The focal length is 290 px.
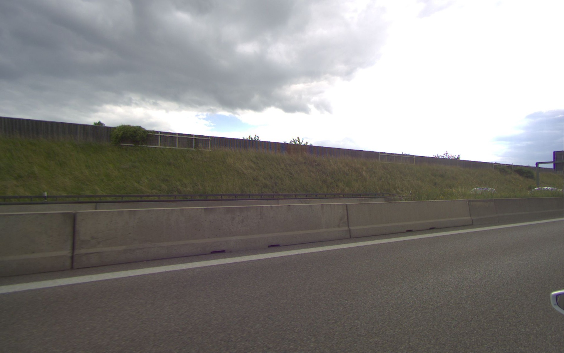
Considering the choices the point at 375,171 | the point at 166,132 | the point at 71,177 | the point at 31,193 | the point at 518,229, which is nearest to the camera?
the point at 518,229

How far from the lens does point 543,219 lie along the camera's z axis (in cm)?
1186

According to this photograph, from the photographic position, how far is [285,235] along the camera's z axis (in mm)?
6715

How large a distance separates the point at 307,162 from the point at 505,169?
6195 cm

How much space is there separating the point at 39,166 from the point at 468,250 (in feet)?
106

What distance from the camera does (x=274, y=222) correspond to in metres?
6.69

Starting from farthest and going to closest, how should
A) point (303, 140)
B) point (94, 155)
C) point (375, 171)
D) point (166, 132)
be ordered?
point (303, 140) > point (375, 171) > point (166, 132) > point (94, 155)

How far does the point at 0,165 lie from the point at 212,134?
67.4 feet

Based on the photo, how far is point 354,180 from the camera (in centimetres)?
4179

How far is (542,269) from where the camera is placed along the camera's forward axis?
16.7ft

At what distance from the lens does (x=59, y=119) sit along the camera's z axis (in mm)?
30241

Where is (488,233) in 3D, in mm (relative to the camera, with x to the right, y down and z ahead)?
(5911, 1523, 8380)

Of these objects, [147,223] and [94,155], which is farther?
[94,155]

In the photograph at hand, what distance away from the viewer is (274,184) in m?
34.5

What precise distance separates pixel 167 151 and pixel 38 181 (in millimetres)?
12281

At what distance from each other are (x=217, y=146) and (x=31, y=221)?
34.1m

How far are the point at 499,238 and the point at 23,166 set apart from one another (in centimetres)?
3339

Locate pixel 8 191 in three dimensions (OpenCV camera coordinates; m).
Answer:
(-21.24, 0.95, 22.29)

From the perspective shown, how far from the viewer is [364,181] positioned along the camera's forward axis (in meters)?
42.9

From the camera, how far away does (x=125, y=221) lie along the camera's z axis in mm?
5157

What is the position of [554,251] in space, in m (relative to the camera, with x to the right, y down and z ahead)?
(5.90, 1.53, 6.31)

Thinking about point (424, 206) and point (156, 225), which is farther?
point (424, 206)
